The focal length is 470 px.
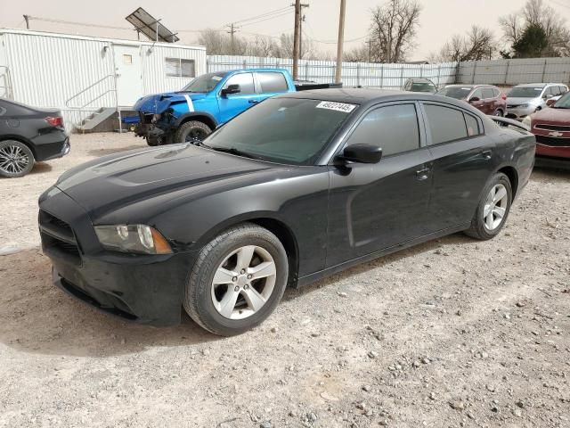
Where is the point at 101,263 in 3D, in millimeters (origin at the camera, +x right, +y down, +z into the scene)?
(-1042, 281, 2701)

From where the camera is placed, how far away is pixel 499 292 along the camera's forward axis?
3.88 meters

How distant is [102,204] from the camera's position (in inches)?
113

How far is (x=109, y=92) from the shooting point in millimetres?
15633

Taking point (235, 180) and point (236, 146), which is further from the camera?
point (236, 146)

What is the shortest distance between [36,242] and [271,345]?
2.99 meters

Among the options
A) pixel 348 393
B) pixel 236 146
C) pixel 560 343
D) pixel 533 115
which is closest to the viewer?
pixel 348 393

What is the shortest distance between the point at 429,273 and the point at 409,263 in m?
0.24

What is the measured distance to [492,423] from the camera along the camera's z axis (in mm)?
2395

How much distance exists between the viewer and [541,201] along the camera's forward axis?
22.4 ft

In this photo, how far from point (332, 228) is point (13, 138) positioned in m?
6.90

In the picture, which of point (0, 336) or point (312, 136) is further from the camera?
point (312, 136)

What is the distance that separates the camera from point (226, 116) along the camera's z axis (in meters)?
10.0

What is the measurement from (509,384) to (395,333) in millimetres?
766

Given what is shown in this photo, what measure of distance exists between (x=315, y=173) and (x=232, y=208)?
0.73 meters

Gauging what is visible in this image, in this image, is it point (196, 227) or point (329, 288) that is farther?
point (329, 288)

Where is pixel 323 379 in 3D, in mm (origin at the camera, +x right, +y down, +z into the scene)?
(222, 945, 2715)

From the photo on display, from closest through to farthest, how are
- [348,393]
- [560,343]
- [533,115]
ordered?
[348,393] < [560,343] < [533,115]

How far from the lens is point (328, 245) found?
3.40 m

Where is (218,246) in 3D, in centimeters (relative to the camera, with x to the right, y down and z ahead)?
(-40, 19, 283)

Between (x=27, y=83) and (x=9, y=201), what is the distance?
916 centimetres

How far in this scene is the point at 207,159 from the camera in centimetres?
359

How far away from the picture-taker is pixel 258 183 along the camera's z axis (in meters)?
3.05
